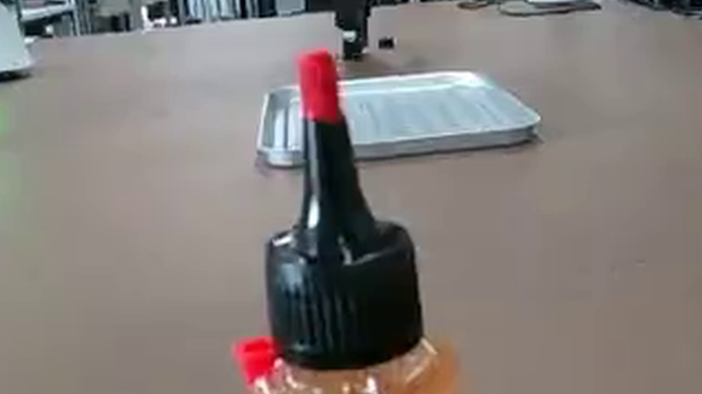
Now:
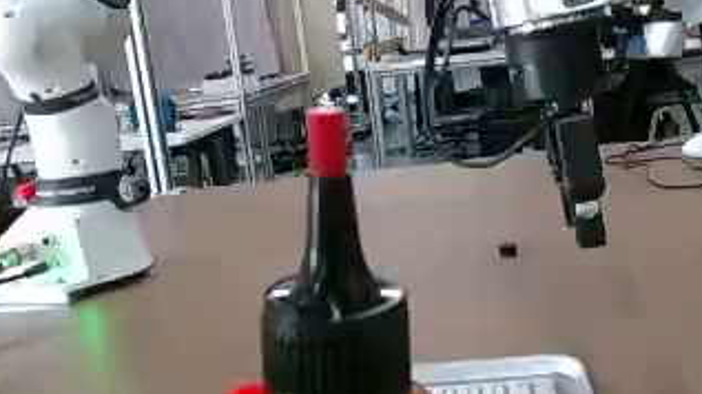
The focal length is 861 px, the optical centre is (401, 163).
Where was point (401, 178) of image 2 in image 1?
[264, 23]
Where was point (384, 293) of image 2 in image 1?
moved
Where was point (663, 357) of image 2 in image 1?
[540, 76]
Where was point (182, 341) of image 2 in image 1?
[92, 98]
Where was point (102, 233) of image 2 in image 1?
out of view
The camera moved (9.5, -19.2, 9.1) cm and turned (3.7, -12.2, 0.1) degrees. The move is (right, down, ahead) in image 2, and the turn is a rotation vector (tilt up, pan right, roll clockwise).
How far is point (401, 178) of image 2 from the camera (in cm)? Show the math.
Same point in image 1: (264, 23)
Lens distortion: small
With the camera's turn undone = (264, 23) rotated by (-3.7, 12.2, -0.1) degrees = (449, 81)
Parallax in y = 81 - 178 = -97 px
Pixels from centre = 81 - 163 = -82 px
Depth = (focal length × move down - pixels from centre × move ahead) / parallax = (861 × (-19.2) - (-82) × 9.1) / (-97) = (-16531.2 - (-746.2)) / (-97) = -15785 / (-97) = 162.7 cm
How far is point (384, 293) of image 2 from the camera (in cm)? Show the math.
Same point in image 1: it moved, so can't triangulate
Depth ≈ 12.1 cm
